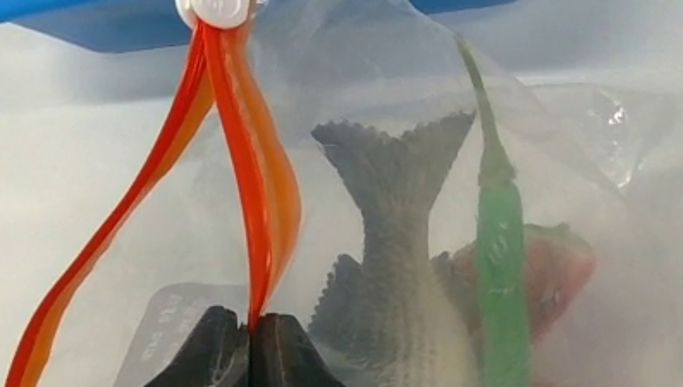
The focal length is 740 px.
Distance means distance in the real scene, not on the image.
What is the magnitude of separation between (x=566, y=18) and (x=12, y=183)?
0.419 metres

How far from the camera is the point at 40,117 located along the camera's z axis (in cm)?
57.2

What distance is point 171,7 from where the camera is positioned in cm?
43.6

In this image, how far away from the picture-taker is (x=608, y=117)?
38.2 cm

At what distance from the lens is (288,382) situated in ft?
0.336

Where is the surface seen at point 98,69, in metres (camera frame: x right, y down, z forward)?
(-0.185, -0.094, 0.554)

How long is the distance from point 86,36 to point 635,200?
36.0cm

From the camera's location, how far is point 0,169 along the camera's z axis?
579 mm

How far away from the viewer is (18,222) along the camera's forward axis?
554 mm

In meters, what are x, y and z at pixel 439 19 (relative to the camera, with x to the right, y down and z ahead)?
(0.054, -0.098, 0.434)

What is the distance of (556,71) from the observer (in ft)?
1.308

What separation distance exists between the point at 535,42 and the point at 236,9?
0.959 ft

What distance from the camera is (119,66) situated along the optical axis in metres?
0.545

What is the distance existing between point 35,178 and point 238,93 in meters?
0.467

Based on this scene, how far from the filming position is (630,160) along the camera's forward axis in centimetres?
37.2

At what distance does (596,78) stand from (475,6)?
7.6 cm

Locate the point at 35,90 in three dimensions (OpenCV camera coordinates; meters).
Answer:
(-0.248, -0.084, 0.583)
